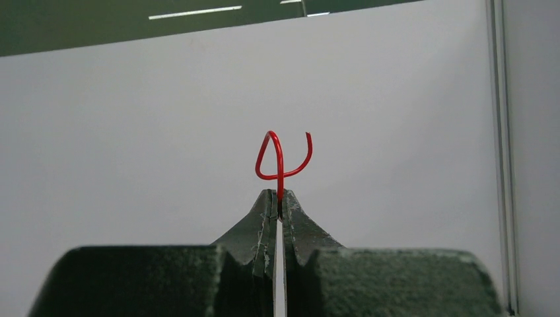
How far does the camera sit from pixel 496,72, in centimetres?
Roughly 74 cm from the viewpoint.

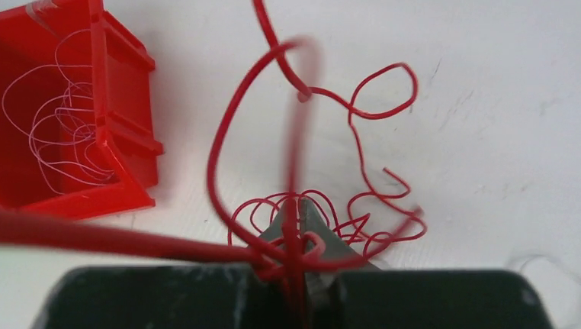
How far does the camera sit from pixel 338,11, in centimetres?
Roughly 31 cm from the viewpoint.

